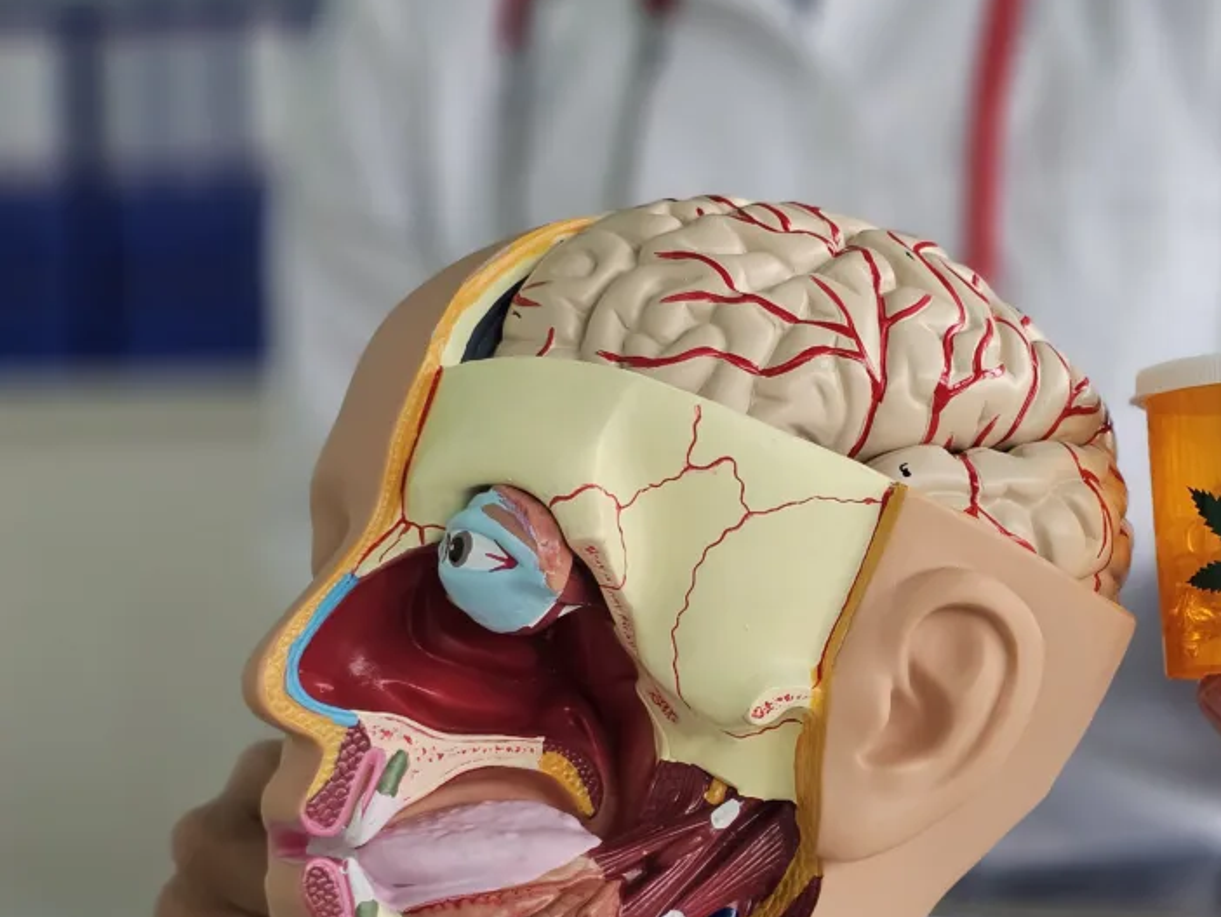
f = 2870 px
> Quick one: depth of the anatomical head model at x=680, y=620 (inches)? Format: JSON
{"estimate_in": 22.7}
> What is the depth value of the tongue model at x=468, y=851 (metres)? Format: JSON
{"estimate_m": 0.573}
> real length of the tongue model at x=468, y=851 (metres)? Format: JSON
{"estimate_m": 0.056}
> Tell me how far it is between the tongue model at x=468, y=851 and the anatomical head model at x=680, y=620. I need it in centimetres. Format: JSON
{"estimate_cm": 6.3}
